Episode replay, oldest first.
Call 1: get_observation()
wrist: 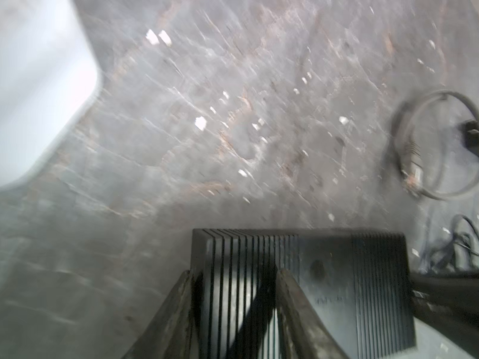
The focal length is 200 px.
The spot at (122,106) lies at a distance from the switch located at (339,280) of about 14 cm.
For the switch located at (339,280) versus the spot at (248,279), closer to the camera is the spot at (248,279).
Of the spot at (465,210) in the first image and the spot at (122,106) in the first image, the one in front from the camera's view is the spot at (122,106) in the first image.
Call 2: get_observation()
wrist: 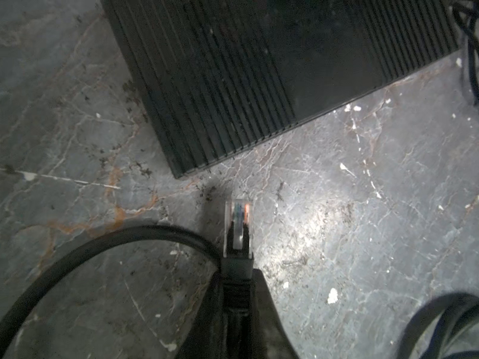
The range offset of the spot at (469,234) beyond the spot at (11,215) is 4 cm.
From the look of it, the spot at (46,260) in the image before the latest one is 8 cm from the camera.
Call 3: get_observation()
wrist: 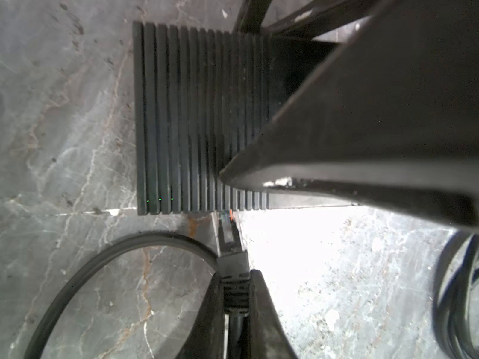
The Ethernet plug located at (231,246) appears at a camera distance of 9 cm.
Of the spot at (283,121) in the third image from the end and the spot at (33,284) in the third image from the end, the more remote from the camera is the spot at (283,121) in the third image from the end.
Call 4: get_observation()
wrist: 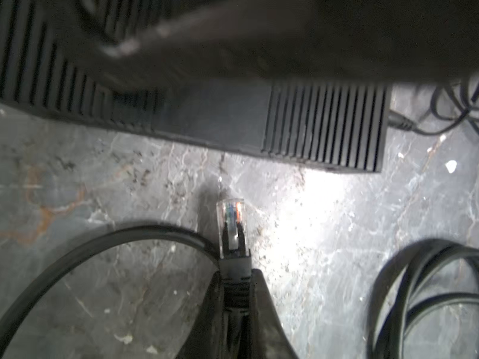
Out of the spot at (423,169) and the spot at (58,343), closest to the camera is the spot at (58,343).
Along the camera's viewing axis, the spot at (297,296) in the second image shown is 11 cm out.
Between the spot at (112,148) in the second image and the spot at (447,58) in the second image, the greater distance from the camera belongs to the spot at (447,58) in the second image.
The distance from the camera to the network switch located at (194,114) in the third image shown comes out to 7 cm.
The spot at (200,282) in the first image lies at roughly 8 cm from the camera.
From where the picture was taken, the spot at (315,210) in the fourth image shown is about 11 cm away.
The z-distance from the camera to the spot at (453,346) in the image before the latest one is 14 cm.
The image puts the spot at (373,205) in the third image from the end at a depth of 11 cm.
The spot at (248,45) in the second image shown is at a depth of 7 cm.
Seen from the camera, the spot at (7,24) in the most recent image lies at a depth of 6 cm.
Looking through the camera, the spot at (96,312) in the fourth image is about 9 cm away.
